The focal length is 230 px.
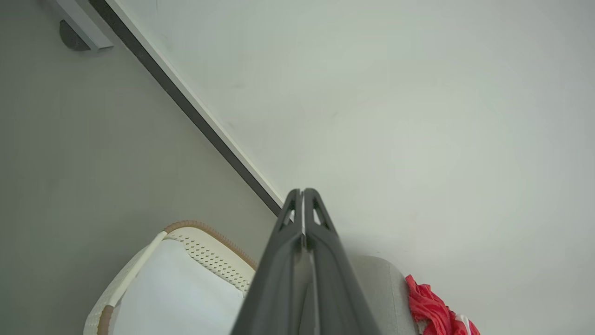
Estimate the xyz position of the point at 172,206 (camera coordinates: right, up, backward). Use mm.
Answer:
(-300, -70, -536)

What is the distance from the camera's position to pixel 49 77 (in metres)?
0.42

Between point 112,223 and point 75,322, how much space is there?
16.6cm

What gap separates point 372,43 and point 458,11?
17.2 cm

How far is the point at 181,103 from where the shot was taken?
65.9cm

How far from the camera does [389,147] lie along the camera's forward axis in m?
0.62

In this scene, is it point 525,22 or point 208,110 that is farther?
point 208,110

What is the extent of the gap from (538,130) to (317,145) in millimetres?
546

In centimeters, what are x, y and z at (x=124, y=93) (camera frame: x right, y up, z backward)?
(-42.5, 20.6, -53.9)

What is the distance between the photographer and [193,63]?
1.946ft

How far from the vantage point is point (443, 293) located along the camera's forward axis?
3.067 feet

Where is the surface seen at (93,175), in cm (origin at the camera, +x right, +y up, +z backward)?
(-39.6, 0.3, -42.4)

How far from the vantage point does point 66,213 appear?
0.37 m

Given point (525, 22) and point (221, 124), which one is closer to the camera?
point (525, 22)

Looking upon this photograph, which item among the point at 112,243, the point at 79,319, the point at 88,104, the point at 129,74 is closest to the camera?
the point at 79,319

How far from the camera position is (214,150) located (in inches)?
28.28

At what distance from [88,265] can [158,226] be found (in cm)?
13.9

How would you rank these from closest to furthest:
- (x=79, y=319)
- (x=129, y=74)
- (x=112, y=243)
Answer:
(x=79, y=319) < (x=112, y=243) < (x=129, y=74)

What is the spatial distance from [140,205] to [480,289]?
3.970 ft

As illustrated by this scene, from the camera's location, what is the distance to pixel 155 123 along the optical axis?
582mm

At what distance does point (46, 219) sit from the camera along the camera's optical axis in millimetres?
345

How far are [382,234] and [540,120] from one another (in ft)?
1.74

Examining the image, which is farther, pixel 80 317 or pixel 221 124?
pixel 221 124
